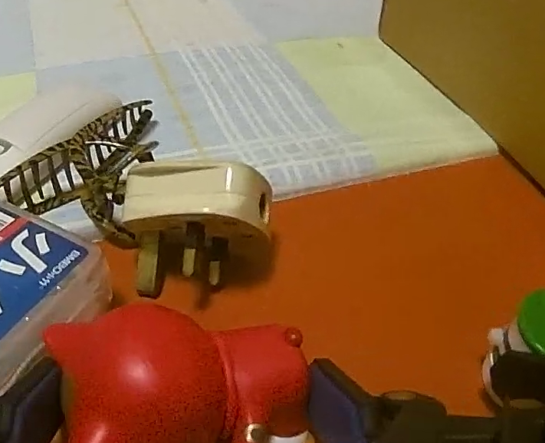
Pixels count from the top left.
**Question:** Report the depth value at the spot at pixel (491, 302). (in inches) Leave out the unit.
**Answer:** 8.6

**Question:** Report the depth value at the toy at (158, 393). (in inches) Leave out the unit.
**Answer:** 4.8

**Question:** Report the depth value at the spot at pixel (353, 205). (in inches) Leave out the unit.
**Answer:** 9.9

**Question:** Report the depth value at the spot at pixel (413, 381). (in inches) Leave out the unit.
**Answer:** 7.4

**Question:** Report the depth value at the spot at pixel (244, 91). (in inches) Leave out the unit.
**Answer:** 12.1

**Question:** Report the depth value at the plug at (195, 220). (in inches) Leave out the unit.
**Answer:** 7.4

